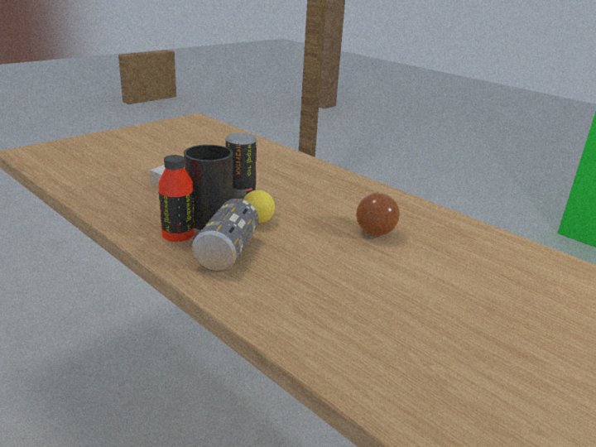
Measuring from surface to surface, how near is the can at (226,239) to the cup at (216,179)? 0.9 cm
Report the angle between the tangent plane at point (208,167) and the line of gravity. 0°
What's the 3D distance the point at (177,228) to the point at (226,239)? 12.8 cm
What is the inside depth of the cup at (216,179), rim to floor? 11.8 cm
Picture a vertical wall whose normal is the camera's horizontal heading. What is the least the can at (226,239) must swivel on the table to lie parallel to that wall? 78°
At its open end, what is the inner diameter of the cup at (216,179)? 7.1 cm
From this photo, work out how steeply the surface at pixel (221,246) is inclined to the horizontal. 90°
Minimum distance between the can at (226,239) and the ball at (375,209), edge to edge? 16.3 cm
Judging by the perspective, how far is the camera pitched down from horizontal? 27°
